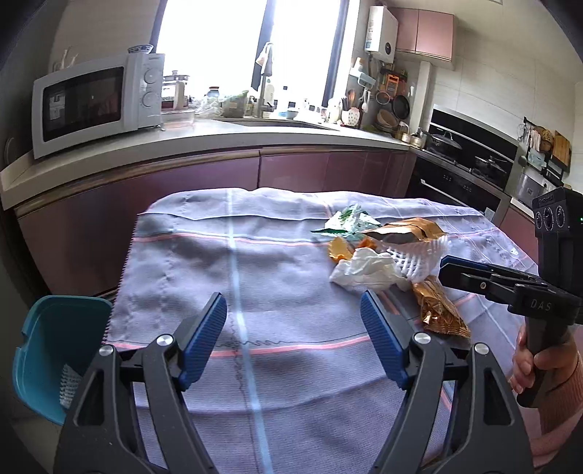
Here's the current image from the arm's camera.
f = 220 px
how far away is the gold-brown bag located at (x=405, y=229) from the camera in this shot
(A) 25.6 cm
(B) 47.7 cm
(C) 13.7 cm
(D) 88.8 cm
(A)
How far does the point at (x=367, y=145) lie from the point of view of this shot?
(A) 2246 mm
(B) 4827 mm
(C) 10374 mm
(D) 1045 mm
(D)
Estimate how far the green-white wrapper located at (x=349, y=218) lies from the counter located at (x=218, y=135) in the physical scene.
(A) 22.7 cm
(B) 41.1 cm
(B)
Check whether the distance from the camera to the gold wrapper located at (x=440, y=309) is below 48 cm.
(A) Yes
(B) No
(A)
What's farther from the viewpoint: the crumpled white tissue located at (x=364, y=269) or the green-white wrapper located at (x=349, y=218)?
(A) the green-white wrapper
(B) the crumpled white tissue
(A)
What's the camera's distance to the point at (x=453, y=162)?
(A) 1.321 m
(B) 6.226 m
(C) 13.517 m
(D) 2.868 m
(A)
